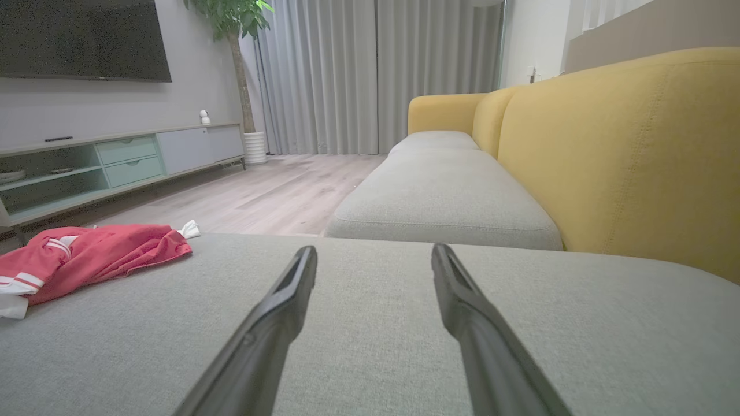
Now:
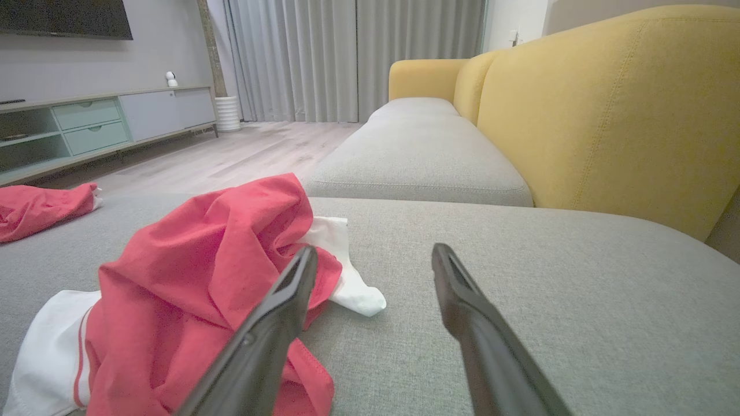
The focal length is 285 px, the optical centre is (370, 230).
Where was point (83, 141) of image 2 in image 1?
[121, 175]
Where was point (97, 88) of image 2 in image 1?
[138, 126]
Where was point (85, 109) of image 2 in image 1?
[126, 145]
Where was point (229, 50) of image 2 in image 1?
[258, 90]
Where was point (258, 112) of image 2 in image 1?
[283, 146]
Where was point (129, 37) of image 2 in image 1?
[169, 79]
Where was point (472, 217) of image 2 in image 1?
[502, 265]
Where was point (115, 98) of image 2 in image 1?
[153, 135]
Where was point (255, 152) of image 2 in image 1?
[280, 184]
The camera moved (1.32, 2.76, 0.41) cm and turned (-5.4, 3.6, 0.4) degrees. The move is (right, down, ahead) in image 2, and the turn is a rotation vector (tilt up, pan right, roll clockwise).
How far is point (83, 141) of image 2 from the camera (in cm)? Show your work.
In image 1: (121, 175)
Lens distortion: too large to triangulate
Depth by eye ≈ 174.4 cm
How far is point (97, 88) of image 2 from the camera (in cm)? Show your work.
In image 1: (138, 126)
Lens distortion: too large to triangulate
Depth by eye ≈ 209.7 cm
